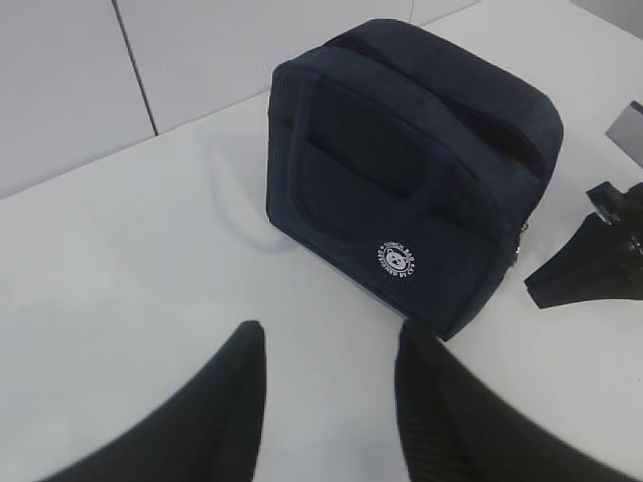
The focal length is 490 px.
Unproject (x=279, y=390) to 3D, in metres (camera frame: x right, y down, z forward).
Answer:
(-0.035, 0.137, 0.409)

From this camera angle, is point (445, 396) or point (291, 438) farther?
point (291, 438)

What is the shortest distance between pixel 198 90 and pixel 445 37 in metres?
0.381

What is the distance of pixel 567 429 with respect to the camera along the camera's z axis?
15.58 inches

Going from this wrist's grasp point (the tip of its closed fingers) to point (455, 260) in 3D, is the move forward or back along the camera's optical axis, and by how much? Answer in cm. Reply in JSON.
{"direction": "forward", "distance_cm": 24.4}

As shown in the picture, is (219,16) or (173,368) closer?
(173,368)

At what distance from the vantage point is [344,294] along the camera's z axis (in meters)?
0.467

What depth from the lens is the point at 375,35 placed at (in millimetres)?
399

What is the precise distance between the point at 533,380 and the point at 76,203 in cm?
47.6

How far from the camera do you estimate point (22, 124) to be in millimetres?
493

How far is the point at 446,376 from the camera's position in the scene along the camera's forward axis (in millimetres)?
90

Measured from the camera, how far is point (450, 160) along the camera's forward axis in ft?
1.038

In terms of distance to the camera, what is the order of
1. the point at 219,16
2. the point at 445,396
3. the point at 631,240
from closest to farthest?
the point at 445,396 < the point at 631,240 < the point at 219,16

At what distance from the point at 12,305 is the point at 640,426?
545 millimetres

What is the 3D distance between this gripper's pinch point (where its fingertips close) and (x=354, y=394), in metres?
0.308

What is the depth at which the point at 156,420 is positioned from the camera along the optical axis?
0.077 m

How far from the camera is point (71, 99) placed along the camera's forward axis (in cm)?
50.5

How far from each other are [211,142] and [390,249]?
0.958ft

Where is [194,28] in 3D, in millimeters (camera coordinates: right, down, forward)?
(-137, -211, 535)

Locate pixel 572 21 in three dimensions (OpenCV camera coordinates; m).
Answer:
(0.388, -0.315, 0.773)

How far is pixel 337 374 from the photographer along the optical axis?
1.374ft

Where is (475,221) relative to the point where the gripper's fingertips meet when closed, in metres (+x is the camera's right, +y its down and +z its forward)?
(0.100, -0.038, 0.211)

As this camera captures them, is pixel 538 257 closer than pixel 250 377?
No

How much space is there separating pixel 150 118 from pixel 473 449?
0.577m

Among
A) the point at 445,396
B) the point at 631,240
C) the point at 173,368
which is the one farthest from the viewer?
the point at 173,368

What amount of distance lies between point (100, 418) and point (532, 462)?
40.4cm

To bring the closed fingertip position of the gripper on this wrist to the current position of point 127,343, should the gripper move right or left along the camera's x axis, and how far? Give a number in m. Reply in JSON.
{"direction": "left", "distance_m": 0.171}
